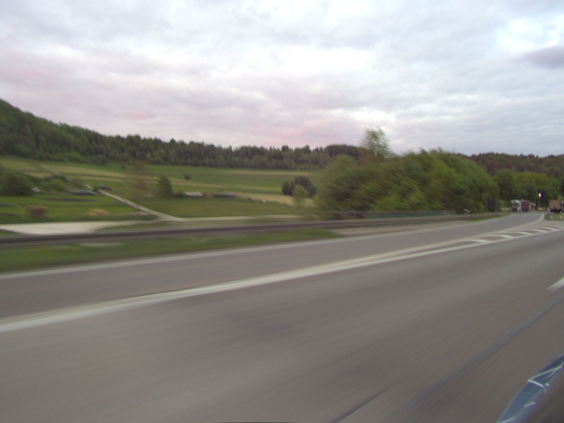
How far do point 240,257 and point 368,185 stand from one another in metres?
41.4

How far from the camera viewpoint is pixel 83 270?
7.73 metres

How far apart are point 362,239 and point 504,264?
689 cm

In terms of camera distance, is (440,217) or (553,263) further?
(440,217)

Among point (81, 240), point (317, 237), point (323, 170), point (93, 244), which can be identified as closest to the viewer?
point (81, 240)

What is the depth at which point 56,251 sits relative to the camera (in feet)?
30.0

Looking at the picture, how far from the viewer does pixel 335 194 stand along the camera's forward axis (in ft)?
172

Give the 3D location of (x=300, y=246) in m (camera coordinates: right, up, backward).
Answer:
(0.68, -1.24, -13.17)

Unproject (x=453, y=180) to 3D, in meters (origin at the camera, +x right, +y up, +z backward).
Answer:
(22.97, 4.01, -48.70)

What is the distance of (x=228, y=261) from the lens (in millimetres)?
9371

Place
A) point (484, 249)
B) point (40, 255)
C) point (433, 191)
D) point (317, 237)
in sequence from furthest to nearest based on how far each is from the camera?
point (433, 191), point (317, 237), point (484, 249), point (40, 255)

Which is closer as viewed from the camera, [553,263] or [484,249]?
[553,263]

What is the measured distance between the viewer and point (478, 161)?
72.9m

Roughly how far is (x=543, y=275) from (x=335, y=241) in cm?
777

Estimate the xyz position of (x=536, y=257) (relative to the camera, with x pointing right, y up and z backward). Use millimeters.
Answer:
(7612, -1337, -11085)

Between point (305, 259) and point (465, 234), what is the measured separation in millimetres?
13820

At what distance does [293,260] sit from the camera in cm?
973

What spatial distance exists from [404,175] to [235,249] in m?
41.7

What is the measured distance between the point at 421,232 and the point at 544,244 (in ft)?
20.7

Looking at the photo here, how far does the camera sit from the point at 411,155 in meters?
51.3

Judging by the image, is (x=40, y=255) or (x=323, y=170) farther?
(x=323, y=170)

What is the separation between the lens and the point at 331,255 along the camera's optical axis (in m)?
10.9

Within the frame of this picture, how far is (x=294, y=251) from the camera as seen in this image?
11.6 meters
